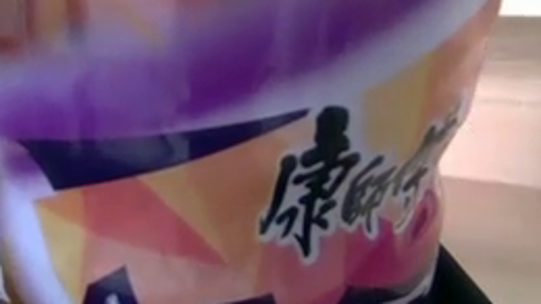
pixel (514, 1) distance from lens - 432 mm
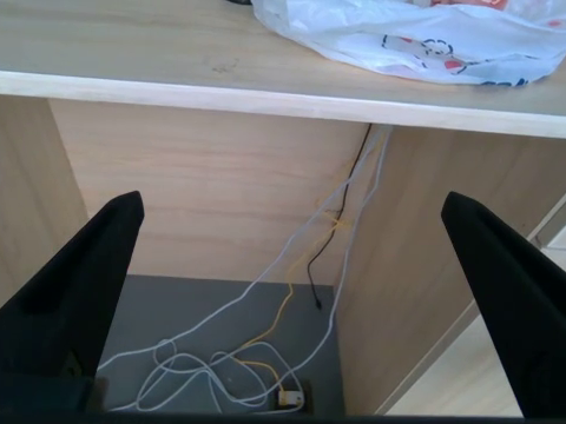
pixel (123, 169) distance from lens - 923 mm
